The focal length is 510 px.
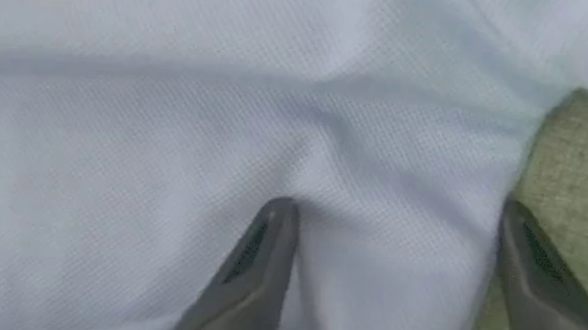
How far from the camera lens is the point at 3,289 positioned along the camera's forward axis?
11.5cm

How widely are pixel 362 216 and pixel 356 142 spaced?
0.048 feet

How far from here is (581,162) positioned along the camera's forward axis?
98 mm

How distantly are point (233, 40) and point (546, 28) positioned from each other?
59mm

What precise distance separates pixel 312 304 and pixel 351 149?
0.100 ft

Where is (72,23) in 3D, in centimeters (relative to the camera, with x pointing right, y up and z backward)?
(-4.4, 2.8, -11.1)

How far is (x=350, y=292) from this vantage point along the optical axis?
3.84 inches

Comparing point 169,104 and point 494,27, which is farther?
point 169,104

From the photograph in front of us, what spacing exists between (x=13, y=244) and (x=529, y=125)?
0.348 ft

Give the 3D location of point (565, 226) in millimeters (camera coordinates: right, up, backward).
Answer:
(55, -13, -97)

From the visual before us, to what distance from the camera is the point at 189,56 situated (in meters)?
0.11

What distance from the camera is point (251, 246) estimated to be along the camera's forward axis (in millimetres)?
96

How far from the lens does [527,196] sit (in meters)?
0.10

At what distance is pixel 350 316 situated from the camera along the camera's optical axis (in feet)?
0.32

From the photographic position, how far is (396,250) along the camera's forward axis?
0.10 meters

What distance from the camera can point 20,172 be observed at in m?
0.12

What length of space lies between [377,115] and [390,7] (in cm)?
2.1

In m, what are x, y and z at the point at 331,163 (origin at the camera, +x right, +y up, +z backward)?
(0.007, 0.000, -0.102)

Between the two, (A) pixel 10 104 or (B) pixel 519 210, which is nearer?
(B) pixel 519 210

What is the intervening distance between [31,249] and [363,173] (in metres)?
0.07
